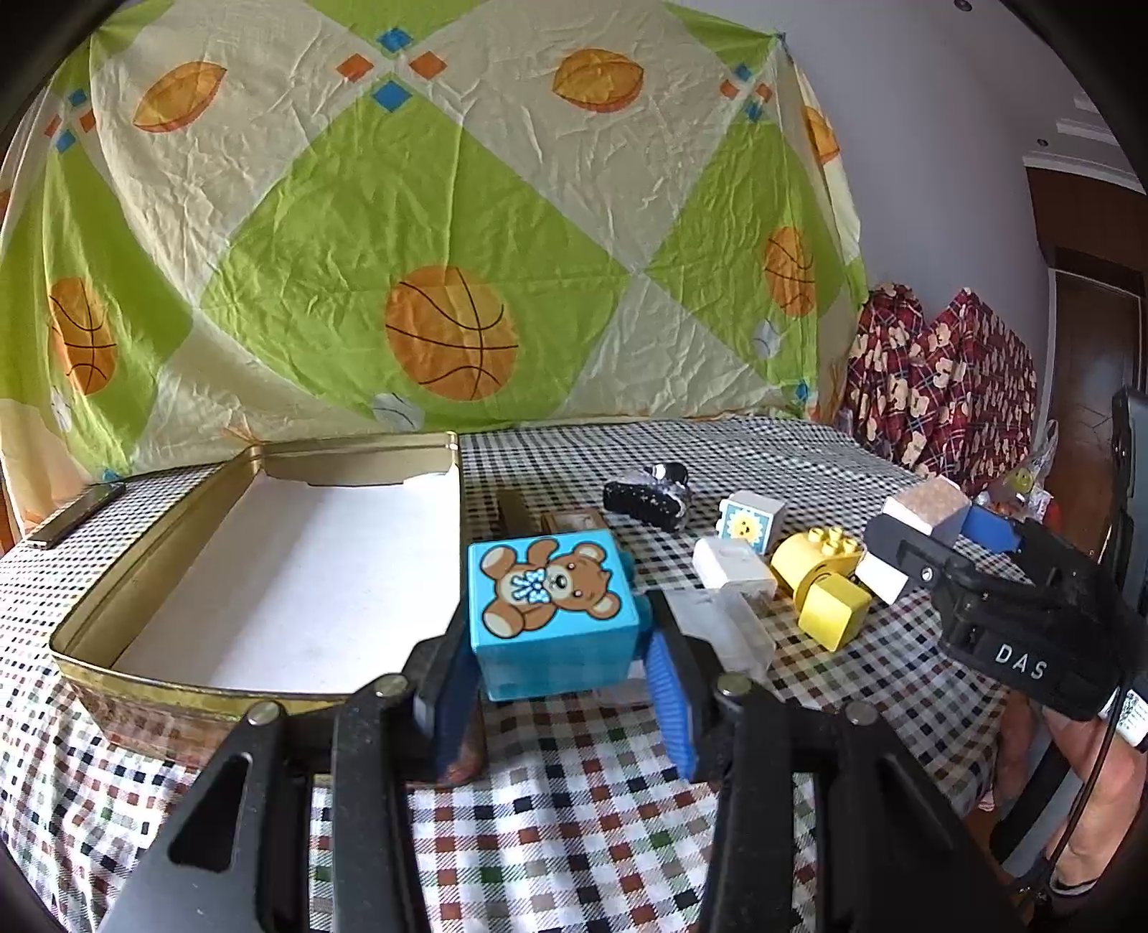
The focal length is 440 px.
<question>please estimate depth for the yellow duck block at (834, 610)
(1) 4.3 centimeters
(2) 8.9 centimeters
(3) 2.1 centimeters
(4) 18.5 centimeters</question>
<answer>4</answer>
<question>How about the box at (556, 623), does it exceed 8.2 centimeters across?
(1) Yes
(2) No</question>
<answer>2</answer>
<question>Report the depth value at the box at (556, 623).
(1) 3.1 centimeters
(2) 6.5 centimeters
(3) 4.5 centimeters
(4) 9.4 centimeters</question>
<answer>4</answer>
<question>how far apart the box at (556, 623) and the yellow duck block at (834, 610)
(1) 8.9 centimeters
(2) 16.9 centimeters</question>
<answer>2</answer>
